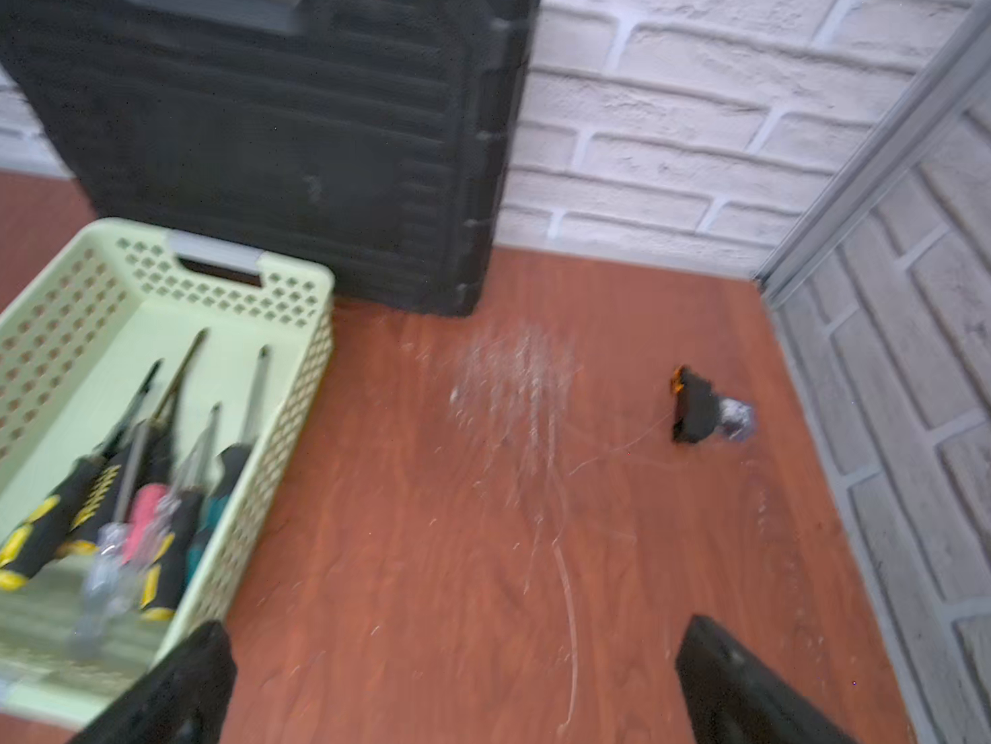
**remaining gripper advance to the pale green perforated plastic bin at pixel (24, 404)? (Unit: cm) Roughly is fine. Leave out the unit.**
23

**I'm aiming for the black-and-yellow flat-blade screwdriver at pixel (96, 514): left or right from here?**
left

**Looking at the image, how far left or right of the fingertips is the pale green perforated plastic bin? (Unit: cm) Roughly is fine. Leave out the unit. Use signs: + is left.**
32

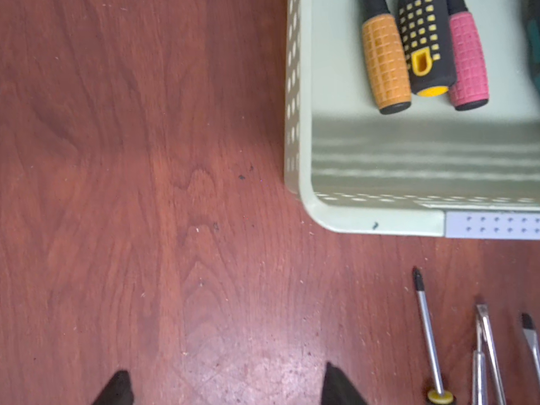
**remaining gripper advance to the pink-handled screwdriver? (Unit: cm) Roughly is fine. Leave out the unit.**
17

**I'm aiming for the pink-handled screwdriver: left or right from here?**
right

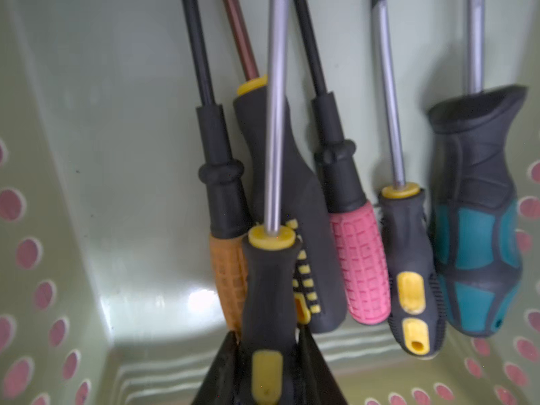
**I'm aiming for the black-and-yellow screwdriver at pixel (318, 284): left or right from here?**
right

